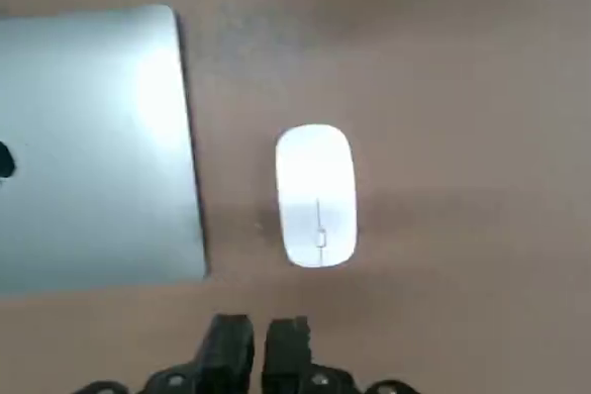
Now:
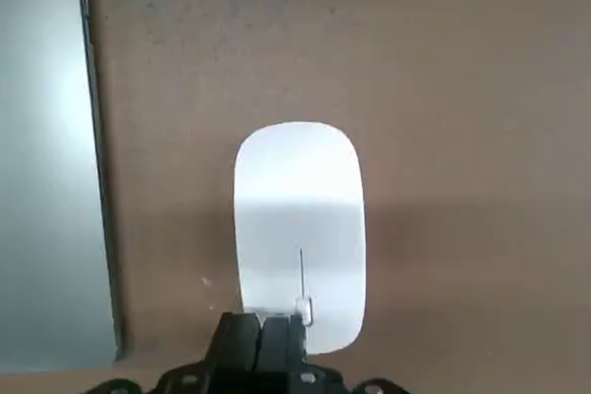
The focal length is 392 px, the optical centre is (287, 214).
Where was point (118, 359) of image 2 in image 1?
[205, 277]
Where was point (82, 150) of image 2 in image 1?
[182, 146]
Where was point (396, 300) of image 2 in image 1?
[376, 231]
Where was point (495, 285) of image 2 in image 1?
[436, 220]
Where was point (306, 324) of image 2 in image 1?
[321, 246]
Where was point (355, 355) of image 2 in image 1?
[351, 267]
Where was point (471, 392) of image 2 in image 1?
[424, 288]
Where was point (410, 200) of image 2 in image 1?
[382, 169]
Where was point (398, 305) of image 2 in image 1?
[377, 235]
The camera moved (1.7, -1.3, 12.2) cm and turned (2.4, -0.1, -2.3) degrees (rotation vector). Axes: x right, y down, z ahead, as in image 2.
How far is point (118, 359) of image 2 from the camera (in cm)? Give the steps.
In image 1: (205, 277)
Lens distortion: small
Without the rotation = (205, 277) rotated by (-2.4, 0.1, 2.3) degrees = (202, 291)
Disparity in x = 202 - 118 = 84 px
Pixels from centre = 202 - 287 = -85 px
Depth = (focal length × move right - pixels from centre × move ahead) / disparity = (392 × 1.7 - (-85) × 12.2) / 84 = (666.4 - (-1037)) / 84 = 1703.4 / 84 = 20.3 cm
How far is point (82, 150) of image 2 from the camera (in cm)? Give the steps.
In image 1: (182, 146)
Lens distortion: small
Without the rotation = (182, 146) rotated by (-2.4, 0.1, 2.3) degrees = (186, 159)
Disparity in x = 186 - 82 = 104 px
Pixels from centre = 186 - 287 = -101 px
Depth = (focal length × move right - pixels from centre × move ahead) / disparity = (392 × 1.7 - (-101) × 12.2) / 104 = (666.4 - (-1232.2)) / 104 = 1898.6 / 104 = 18.3 cm
